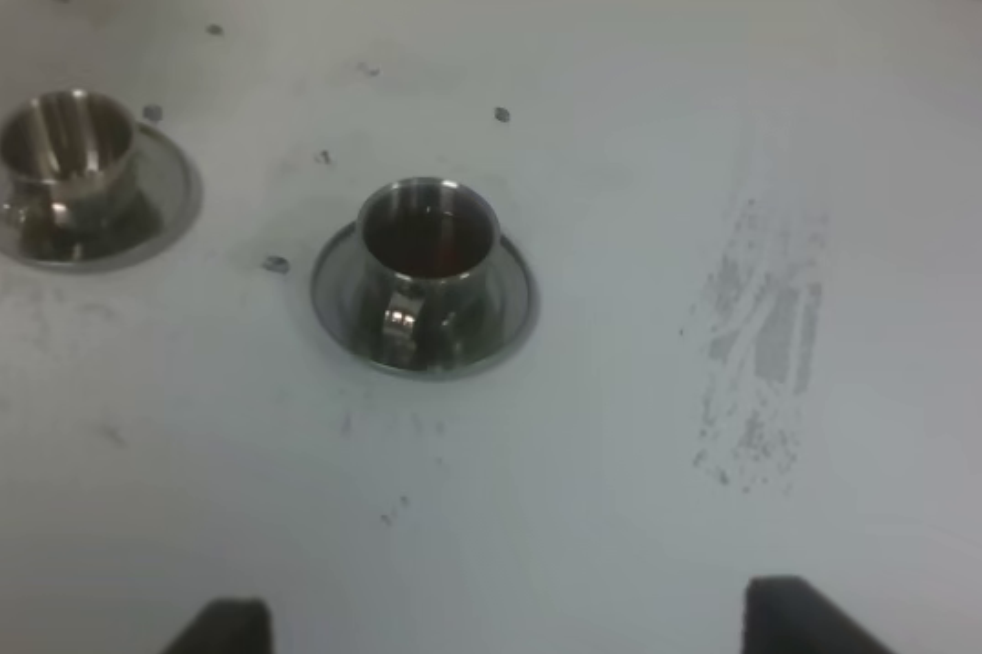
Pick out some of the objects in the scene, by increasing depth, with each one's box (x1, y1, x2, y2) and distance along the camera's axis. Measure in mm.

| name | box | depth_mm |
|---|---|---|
| metal saucer | [310, 223, 538, 378] | 454 |
| metal cup | [358, 177, 502, 364] | 465 |

